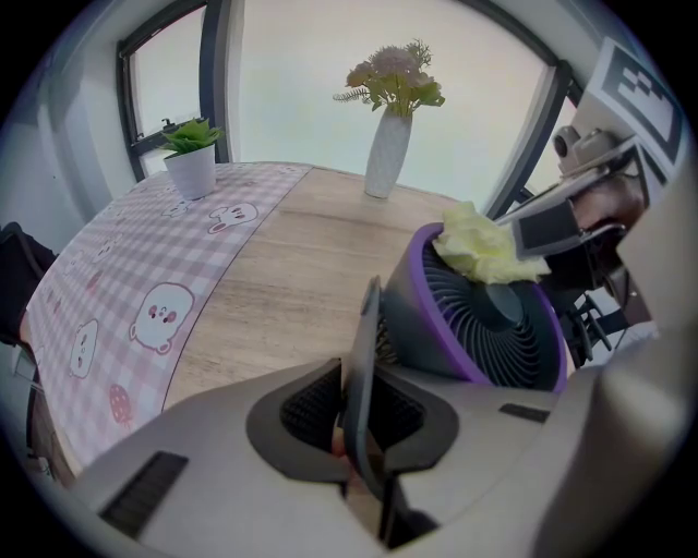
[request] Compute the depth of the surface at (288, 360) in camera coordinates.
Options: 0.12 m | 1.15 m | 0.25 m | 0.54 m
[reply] 0.12 m
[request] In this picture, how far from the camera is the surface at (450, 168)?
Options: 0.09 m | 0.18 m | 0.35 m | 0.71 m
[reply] 0.71 m
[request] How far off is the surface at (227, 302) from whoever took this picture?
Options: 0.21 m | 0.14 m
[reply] 0.14 m
